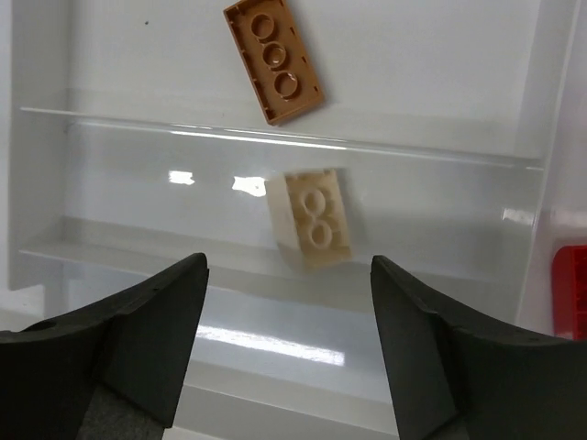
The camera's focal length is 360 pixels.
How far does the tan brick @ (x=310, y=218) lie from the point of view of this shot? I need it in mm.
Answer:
178mm
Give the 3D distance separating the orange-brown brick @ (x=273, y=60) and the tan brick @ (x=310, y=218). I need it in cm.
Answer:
8.5cm
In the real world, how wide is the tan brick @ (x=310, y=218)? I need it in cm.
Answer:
3.8cm
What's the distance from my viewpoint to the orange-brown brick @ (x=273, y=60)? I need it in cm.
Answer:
18.6cm
